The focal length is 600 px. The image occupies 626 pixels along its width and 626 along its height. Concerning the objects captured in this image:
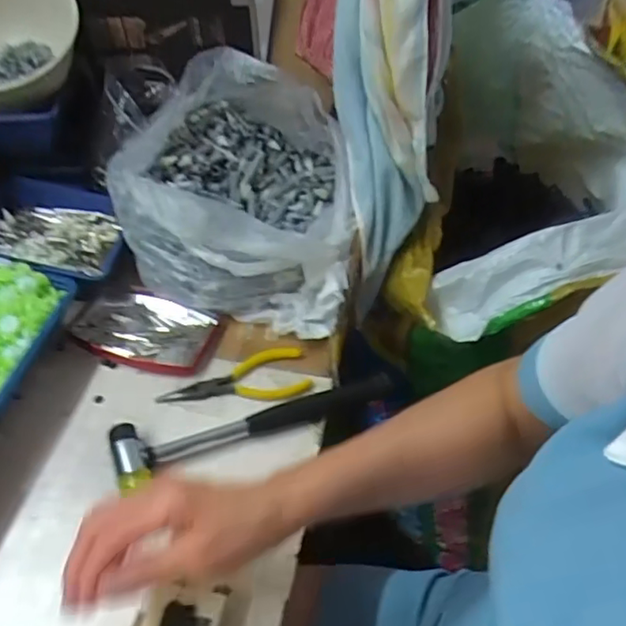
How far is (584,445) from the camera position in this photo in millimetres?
260

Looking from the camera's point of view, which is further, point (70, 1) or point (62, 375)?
point (70, 1)

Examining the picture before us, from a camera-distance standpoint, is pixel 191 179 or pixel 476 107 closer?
pixel 191 179

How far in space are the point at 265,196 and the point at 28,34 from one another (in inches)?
14.02

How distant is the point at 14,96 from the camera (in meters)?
0.558

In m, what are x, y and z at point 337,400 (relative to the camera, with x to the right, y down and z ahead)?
(0.021, 0.074, 0.508)

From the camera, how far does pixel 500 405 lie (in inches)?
15.63

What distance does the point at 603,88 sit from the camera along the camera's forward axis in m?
0.635

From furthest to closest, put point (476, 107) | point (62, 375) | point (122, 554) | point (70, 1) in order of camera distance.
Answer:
point (476, 107), point (70, 1), point (62, 375), point (122, 554)

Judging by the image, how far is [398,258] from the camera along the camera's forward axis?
0.576 m

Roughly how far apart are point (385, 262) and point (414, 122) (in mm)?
131

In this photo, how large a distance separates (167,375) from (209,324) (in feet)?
0.226

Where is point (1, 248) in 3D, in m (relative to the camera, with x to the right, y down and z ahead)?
(-0.293, -0.061, 0.564)

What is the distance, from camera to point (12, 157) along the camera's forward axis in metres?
0.576

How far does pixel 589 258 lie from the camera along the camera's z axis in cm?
49.6

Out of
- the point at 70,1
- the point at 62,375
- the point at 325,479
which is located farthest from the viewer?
the point at 70,1

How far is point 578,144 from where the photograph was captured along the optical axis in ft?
2.306

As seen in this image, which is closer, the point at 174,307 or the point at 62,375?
the point at 62,375

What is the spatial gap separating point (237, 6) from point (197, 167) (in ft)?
0.543

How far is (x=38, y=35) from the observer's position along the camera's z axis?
692mm

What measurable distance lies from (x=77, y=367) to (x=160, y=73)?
12.74 inches

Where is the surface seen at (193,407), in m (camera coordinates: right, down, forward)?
(-0.099, 0.078, 0.496)

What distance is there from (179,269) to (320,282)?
128mm
